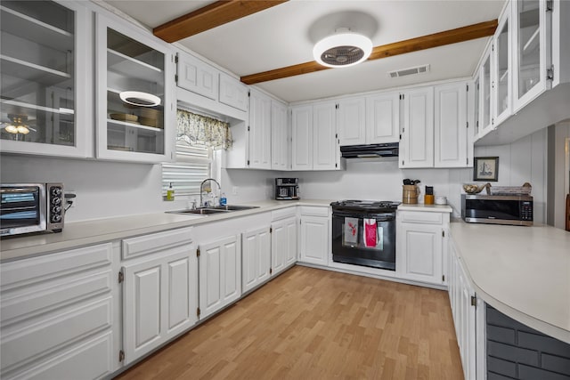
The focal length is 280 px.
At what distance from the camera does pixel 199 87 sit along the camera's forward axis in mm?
2627

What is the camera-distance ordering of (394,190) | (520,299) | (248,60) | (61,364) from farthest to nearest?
1. (394,190)
2. (248,60)
3. (61,364)
4. (520,299)

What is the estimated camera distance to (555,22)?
1.12m

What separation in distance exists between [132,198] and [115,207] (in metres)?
0.16

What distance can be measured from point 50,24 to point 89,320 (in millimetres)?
1704

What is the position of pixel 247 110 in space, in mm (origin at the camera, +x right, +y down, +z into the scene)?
(-453, -949, 3357)

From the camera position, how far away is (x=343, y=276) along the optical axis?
11.3ft

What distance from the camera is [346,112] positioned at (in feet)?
12.6

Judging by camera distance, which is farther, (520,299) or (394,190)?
(394,190)

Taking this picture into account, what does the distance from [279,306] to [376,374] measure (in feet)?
3.60

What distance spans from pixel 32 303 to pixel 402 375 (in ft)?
6.67

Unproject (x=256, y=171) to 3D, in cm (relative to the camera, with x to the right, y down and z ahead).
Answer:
(-42, -27, 402)

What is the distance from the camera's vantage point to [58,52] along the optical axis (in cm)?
167

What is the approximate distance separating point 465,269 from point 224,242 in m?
1.80

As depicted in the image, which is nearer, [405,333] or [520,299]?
[520,299]

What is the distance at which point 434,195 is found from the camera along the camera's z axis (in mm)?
3570

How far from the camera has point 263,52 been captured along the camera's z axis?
8.59 ft

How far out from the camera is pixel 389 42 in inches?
94.4

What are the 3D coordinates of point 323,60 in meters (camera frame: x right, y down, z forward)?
(0.32, -1.07, 2.30)

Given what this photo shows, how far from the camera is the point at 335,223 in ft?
11.5

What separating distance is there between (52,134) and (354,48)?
2.10m

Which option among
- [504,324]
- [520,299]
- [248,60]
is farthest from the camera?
[248,60]
